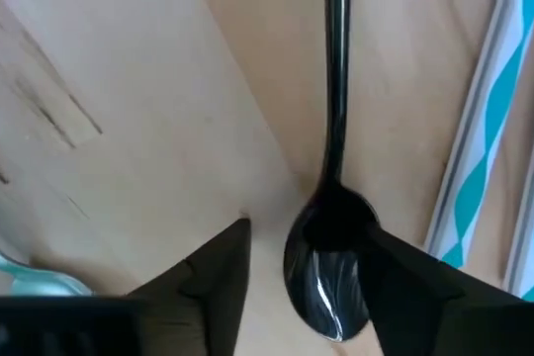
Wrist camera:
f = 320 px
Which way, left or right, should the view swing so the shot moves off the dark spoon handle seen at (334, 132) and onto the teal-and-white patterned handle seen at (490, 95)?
Right.
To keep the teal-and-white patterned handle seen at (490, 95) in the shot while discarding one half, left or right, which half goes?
Left.
